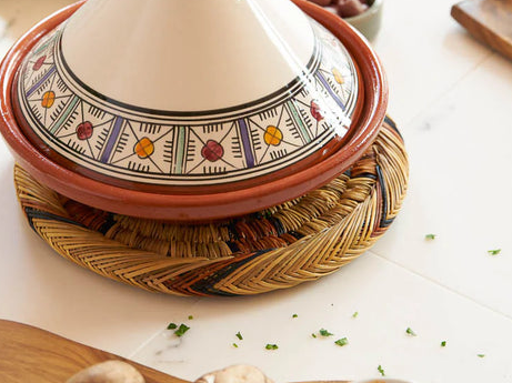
**Give me the depth of the tagine conical lid at column 186, row 69.
[A] 106.9 cm
[B] 185.5 cm**
[A]

